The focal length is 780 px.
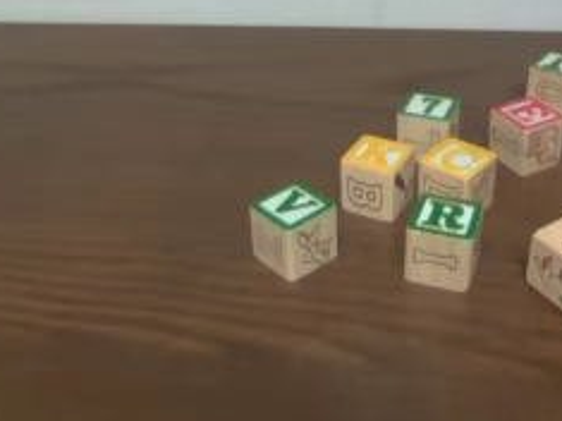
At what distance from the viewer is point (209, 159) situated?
458 mm

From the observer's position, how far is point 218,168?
1.478 ft

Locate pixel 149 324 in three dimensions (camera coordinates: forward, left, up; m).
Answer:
(0.350, 0.057, -0.049)

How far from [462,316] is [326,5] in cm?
33.8

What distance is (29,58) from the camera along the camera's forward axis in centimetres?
59.3

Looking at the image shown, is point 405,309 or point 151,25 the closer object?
point 405,309

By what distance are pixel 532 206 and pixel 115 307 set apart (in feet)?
0.702

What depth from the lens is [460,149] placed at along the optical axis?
1.284 ft

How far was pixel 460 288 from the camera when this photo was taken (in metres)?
0.351

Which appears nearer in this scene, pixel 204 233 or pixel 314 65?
pixel 204 233

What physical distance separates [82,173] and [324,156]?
14.0cm

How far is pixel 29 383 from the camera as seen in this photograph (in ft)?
1.069

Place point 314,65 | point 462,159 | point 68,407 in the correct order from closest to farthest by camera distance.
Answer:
point 68,407, point 462,159, point 314,65

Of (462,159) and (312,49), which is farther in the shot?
(312,49)

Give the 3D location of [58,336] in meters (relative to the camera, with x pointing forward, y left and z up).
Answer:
(0.347, 0.096, -0.054)

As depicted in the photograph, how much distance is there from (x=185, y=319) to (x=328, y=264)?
0.238 feet

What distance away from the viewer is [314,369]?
1.053 feet

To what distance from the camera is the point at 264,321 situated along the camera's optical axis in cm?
34.5

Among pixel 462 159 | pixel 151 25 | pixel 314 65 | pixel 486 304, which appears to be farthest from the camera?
pixel 151 25

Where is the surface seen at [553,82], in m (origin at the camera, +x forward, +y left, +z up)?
(0.461, -0.166, 0.078)

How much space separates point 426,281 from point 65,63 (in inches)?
13.75

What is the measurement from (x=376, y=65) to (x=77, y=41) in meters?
0.240

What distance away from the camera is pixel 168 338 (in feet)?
1.117
